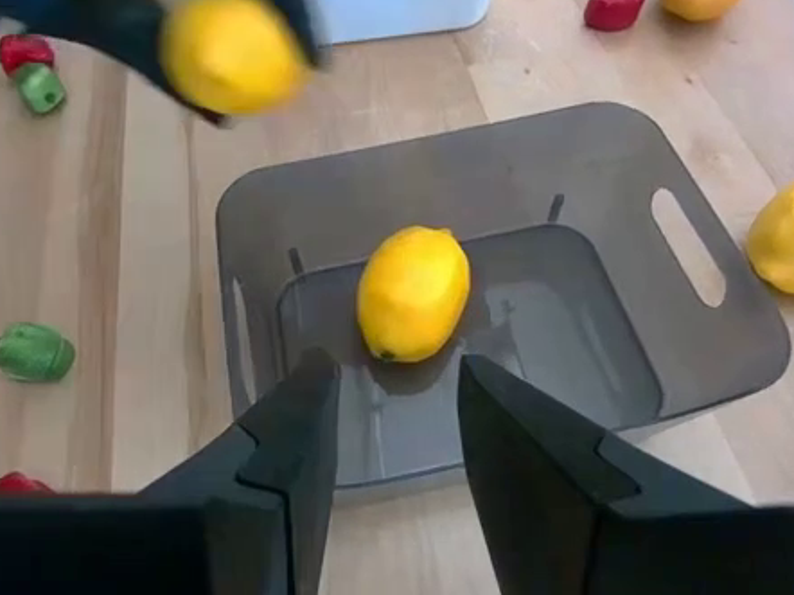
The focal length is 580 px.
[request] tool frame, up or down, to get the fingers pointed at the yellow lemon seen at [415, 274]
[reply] down
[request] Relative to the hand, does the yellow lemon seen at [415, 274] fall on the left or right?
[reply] right
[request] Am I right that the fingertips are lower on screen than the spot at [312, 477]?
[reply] no
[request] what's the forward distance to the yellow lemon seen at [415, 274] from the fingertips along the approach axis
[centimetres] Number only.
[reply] 14.5
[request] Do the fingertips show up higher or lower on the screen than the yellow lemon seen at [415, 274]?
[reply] lower
